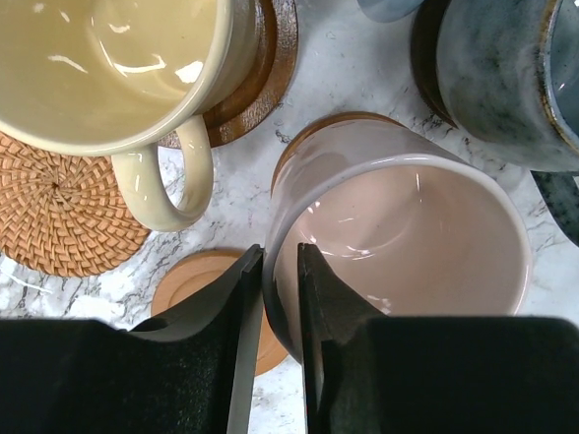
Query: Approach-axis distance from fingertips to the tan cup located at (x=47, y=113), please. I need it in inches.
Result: approx. 0.4 in
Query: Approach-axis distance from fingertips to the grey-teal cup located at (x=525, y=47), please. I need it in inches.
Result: approx. 0.8 in
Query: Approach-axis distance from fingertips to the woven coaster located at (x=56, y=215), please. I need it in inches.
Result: approx. 2.0 in
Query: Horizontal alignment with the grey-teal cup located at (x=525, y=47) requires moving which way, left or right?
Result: right
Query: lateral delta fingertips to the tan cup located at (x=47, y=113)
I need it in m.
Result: left 0.067 m
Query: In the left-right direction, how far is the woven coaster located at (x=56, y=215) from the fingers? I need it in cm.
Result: left 12.7 cm
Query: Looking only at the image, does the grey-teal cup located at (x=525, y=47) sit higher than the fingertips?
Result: yes
